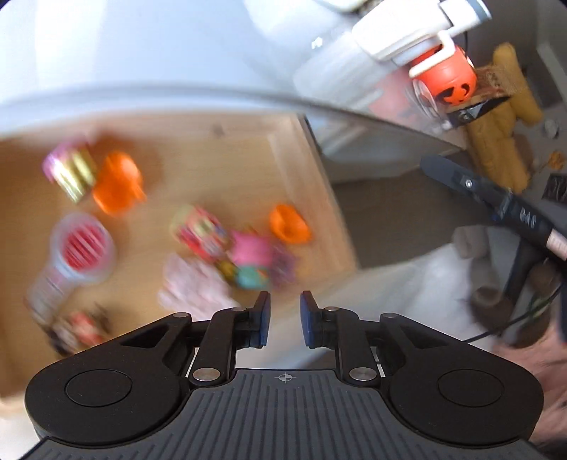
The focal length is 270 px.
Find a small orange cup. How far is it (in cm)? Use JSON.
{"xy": [289, 223], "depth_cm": 31.5}
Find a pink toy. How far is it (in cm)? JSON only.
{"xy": [250, 253], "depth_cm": 27.0}
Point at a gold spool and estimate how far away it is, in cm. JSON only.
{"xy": [73, 170], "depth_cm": 17.5}
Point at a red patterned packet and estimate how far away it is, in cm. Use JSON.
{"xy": [202, 230], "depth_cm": 25.7}
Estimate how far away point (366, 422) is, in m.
0.044
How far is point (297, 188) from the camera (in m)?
0.345
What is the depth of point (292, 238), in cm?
31.2
